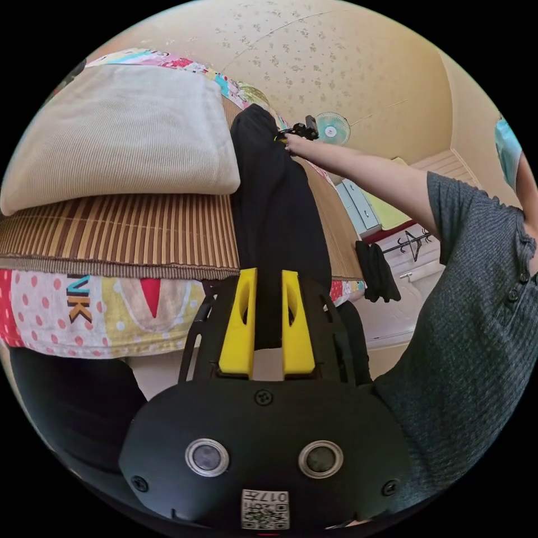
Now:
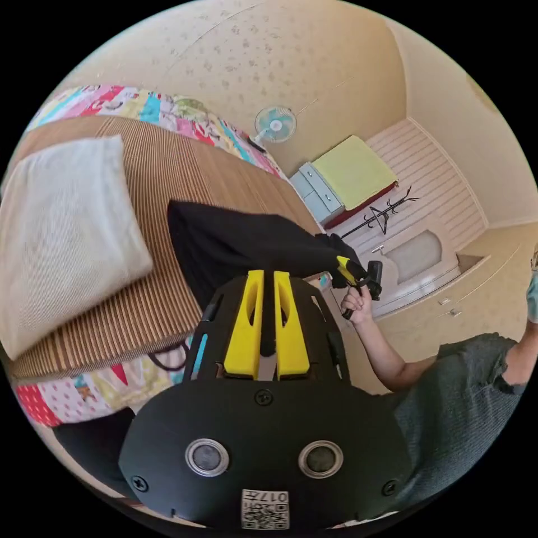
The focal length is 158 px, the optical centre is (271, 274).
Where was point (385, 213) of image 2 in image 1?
[418, 240]
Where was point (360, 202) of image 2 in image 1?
[397, 224]
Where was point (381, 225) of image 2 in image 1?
[413, 251]
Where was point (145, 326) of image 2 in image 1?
[209, 243]
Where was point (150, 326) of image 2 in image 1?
[215, 246]
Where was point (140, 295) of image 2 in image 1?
[211, 213]
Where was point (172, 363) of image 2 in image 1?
hidden
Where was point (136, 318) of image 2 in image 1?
[201, 231]
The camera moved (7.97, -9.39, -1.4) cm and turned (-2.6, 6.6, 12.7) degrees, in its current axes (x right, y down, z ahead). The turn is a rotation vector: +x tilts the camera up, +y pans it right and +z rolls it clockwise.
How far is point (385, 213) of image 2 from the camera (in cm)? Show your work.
Same point in image 1: (418, 240)
Lens distortion: too large to triangulate
Estimated depth ≈ 163.7 cm
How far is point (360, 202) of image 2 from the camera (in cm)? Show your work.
Same point in image 1: (397, 224)
Lens distortion: too large to triangulate
Estimated depth ≈ 161.8 cm
